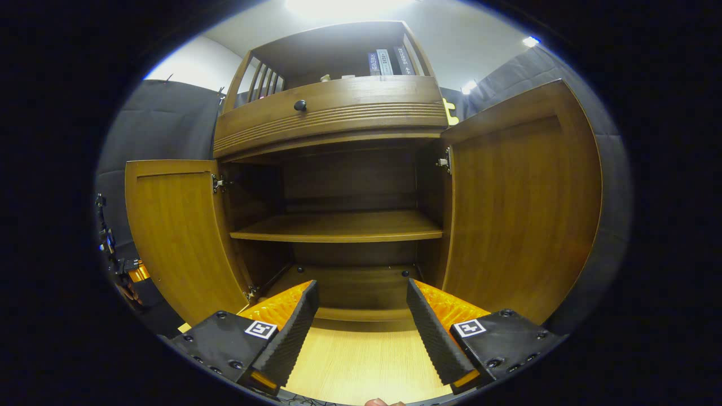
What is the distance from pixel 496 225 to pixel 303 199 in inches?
28.78

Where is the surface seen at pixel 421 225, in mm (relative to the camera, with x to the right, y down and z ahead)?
(145, 50, 426)

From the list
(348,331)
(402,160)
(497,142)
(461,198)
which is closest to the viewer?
(497,142)

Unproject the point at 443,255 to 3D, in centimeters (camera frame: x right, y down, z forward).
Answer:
(18.4, 12.3, 36.9)

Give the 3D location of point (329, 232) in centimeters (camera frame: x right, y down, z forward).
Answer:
(-7.7, 6.6, 41.8)

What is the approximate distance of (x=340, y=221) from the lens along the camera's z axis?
52.4 centimetres

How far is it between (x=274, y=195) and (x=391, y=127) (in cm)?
59.3

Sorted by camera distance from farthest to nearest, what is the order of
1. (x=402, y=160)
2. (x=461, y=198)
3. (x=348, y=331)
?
(x=402, y=160) → (x=348, y=331) → (x=461, y=198)

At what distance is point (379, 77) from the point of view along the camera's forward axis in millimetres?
306

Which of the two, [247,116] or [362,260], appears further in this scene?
[362,260]

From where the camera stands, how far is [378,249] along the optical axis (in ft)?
2.66

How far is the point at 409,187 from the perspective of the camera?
2.395ft

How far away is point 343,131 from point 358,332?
67.0 cm

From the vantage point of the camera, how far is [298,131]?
34.1cm

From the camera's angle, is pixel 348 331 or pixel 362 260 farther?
pixel 362 260

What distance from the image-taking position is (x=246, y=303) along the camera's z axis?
42.0 cm

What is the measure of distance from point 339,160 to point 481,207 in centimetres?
61.9

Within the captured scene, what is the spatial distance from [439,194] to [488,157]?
218mm

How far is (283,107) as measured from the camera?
0.34 meters

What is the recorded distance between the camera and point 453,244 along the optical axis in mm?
322

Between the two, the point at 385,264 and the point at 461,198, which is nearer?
the point at 461,198

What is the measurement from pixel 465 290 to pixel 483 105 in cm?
130.5

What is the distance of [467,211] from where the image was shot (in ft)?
0.87
